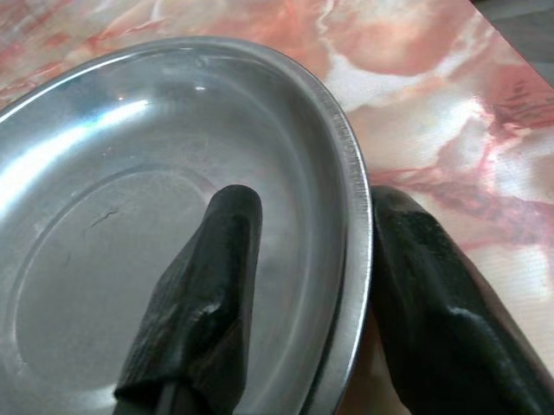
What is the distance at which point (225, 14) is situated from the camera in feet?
0.706

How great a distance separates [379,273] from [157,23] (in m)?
0.235

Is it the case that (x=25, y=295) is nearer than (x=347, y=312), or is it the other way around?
(x=347, y=312)

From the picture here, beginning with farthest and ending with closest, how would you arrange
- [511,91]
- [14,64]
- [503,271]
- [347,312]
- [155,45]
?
[14,64]
[155,45]
[511,91]
[503,271]
[347,312]

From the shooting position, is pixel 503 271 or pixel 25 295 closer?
pixel 503 271

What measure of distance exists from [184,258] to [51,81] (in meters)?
0.155

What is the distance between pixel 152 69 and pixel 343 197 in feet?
0.406

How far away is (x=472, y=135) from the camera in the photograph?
12.2cm

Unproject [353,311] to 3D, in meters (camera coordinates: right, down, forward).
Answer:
(0.016, 0.022, 0.070)

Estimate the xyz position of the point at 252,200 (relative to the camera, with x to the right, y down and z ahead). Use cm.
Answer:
(-0.6, -0.1, 9.5)

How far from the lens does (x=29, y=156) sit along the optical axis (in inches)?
6.71

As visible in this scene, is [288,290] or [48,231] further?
[48,231]

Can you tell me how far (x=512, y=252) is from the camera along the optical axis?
98 mm

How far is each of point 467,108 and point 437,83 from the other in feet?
0.058

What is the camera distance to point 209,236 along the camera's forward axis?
72 mm

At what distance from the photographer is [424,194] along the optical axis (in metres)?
0.115

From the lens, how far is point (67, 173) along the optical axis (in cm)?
17.2

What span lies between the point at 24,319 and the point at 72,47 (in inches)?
8.27

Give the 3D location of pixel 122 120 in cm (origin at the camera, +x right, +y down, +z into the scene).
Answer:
(-7.6, -4.1, 17.3)

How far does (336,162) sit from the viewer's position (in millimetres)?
95

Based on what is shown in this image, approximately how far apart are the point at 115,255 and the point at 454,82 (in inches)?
5.95

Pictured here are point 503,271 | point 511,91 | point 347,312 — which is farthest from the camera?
point 511,91

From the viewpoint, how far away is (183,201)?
0.144 metres
